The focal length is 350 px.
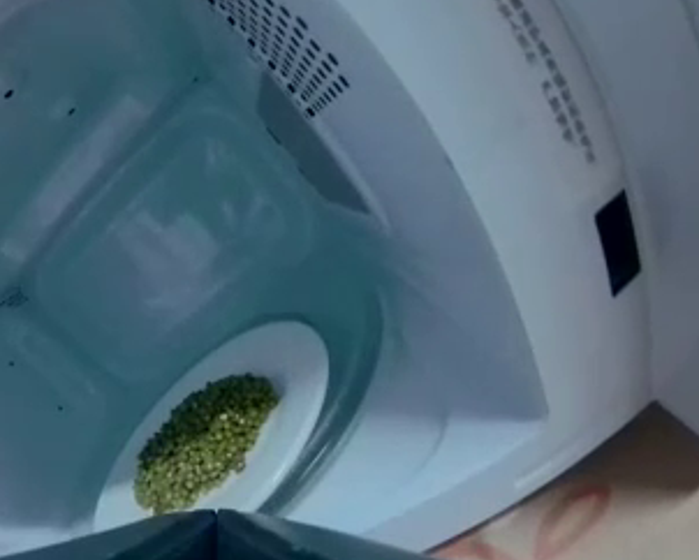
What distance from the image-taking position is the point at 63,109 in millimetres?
158

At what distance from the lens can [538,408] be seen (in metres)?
0.095

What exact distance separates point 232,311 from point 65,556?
0.254 metres

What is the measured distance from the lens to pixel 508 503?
0.103 m

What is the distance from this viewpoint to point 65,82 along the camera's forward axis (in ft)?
0.465

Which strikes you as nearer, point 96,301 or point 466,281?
point 466,281

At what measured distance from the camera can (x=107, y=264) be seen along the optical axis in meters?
0.259

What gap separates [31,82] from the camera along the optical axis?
0.378 ft

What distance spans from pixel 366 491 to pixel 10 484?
234 millimetres

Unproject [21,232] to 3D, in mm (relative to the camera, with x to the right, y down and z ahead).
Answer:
(-250, -51, 198)

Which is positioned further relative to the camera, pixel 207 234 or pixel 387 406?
pixel 207 234

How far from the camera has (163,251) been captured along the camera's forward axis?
0.269 metres

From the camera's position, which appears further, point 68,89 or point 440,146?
point 68,89

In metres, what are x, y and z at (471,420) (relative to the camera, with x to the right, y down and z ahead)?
(0.039, 0.041, 0.105)

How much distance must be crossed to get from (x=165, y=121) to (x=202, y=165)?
0.046 metres

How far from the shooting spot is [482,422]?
103 mm
